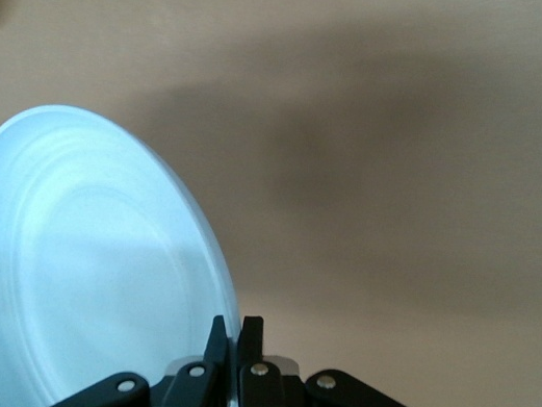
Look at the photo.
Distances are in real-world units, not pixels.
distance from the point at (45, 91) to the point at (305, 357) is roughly 391 millimeters
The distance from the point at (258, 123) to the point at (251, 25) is 77 millimeters.
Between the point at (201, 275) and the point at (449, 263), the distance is 225 millimeters.
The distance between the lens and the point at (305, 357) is 422 millimeters.
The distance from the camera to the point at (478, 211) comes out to 297 millimeters.
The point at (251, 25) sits 307 millimeters from the camera.
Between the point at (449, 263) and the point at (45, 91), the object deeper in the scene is the point at (45, 91).
